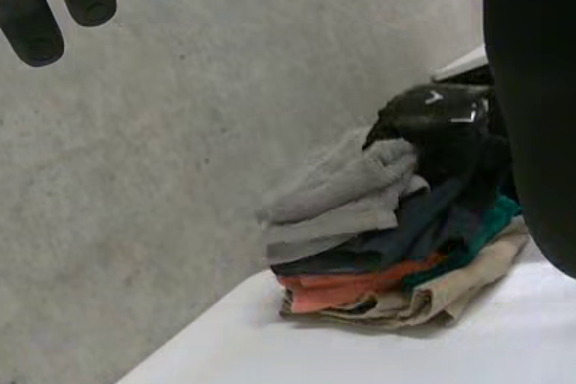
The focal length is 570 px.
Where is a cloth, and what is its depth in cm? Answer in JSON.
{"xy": [346, 189], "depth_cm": 56.7}
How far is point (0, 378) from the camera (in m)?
0.652
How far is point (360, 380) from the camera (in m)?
0.516
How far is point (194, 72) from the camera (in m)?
0.975
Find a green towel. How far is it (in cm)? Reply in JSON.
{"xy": [499, 216], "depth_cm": 62.7}
